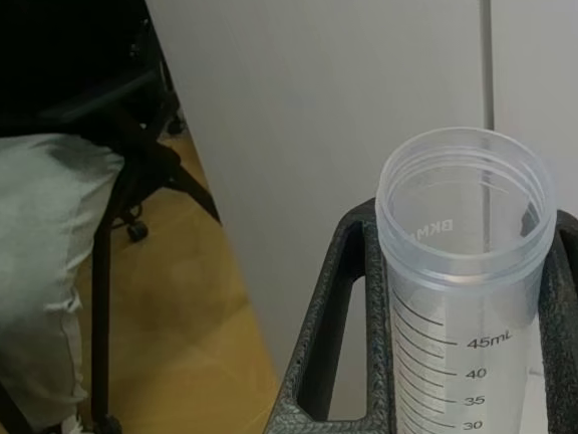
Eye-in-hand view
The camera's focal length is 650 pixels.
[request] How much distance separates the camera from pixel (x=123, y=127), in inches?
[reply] I'd say 52.8 in.
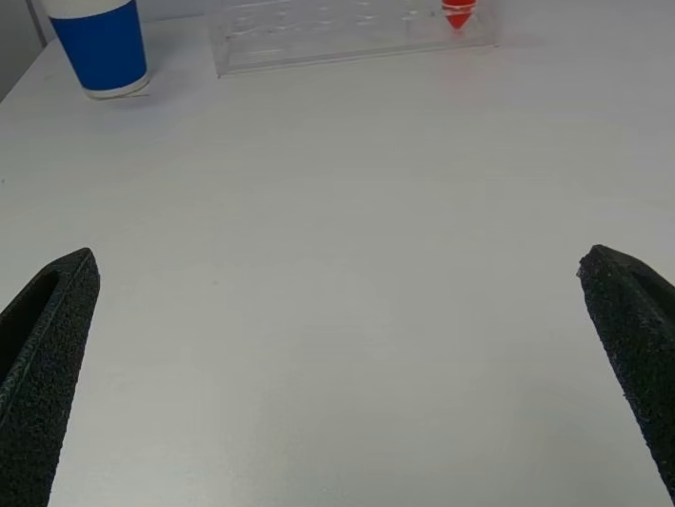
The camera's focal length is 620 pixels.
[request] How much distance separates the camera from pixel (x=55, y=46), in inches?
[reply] I'd say 25.9 in.
